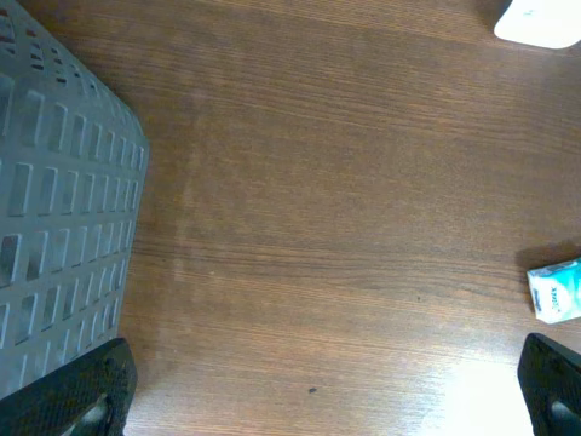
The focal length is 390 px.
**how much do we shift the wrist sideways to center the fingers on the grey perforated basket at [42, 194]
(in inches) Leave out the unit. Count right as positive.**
-6.3

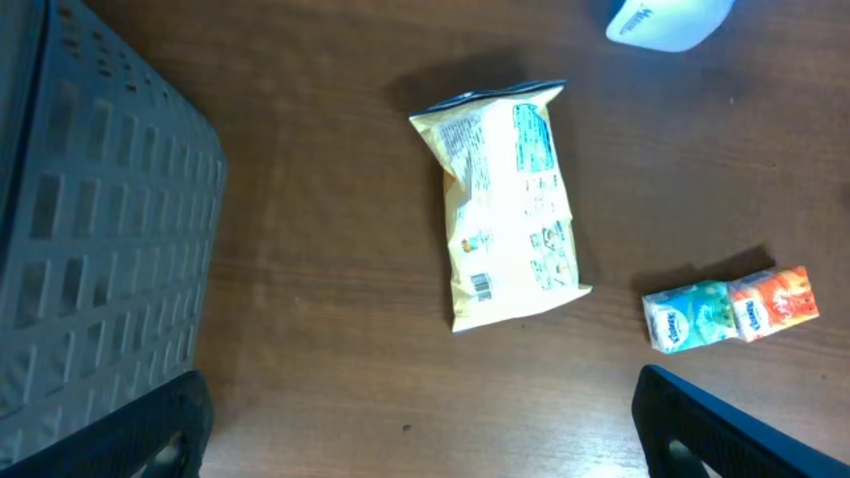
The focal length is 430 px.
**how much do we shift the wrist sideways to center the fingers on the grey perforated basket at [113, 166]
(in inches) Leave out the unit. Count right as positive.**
-6.2

